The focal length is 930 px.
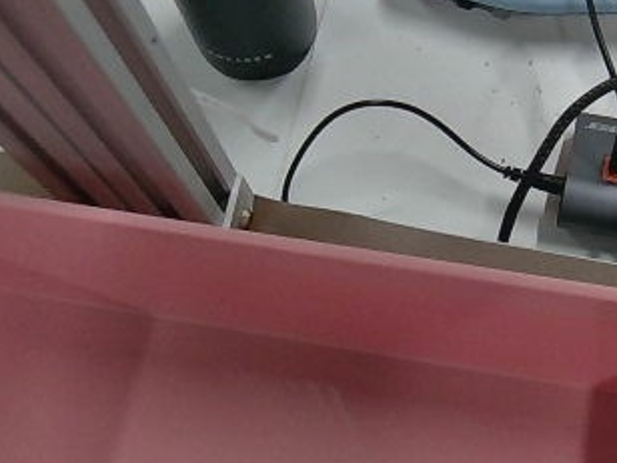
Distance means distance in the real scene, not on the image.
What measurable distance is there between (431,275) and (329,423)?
0.363ft

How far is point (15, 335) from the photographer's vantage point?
394 millimetres

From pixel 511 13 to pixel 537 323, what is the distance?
29.1 centimetres

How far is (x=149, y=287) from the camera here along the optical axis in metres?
0.354

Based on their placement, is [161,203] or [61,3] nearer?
[61,3]

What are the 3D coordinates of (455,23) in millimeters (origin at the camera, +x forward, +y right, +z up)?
(540, 86, 121)

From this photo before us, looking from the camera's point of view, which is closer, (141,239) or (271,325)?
(141,239)

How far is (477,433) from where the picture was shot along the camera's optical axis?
35.1 centimetres

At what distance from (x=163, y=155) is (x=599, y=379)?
6.99 inches

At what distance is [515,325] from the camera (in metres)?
0.302

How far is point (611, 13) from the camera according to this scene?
0.502 metres

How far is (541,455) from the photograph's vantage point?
1.130 feet

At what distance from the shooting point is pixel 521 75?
20.57 inches

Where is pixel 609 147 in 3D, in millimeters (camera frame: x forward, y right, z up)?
(474, 157, 45)

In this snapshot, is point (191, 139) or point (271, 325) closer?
point (191, 139)

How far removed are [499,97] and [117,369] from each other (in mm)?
265

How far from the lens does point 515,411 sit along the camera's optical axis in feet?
1.154

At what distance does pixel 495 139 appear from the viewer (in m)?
0.511

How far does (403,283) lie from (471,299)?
0.073 feet

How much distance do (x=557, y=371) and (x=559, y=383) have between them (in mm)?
14

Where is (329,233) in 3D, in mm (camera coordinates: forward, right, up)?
(390, 9, -1)

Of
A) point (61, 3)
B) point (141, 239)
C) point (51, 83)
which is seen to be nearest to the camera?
point (61, 3)

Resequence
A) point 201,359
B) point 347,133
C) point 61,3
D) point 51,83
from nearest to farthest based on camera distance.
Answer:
point 61,3 < point 51,83 < point 201,359 < point 347,133
